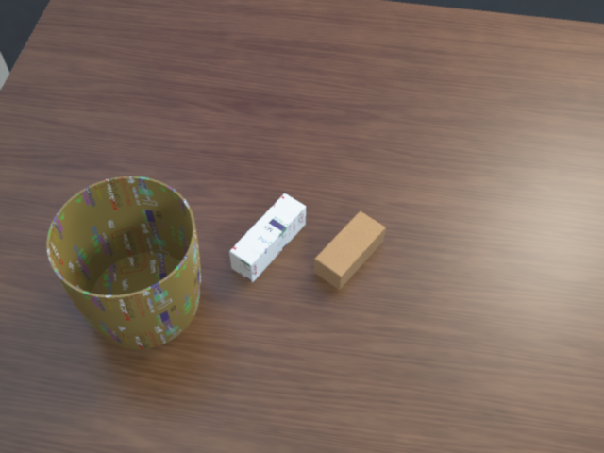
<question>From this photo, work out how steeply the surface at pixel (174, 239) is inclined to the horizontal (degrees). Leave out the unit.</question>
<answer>84</answer>
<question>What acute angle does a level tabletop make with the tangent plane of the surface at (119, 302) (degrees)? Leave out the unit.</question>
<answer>90</answer>
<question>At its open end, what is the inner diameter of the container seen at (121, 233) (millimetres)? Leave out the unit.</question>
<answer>126</answer>
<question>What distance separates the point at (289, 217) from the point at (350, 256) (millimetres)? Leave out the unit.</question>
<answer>77</answer>
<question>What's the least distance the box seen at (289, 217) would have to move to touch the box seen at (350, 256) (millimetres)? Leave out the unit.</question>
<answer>44</answer>
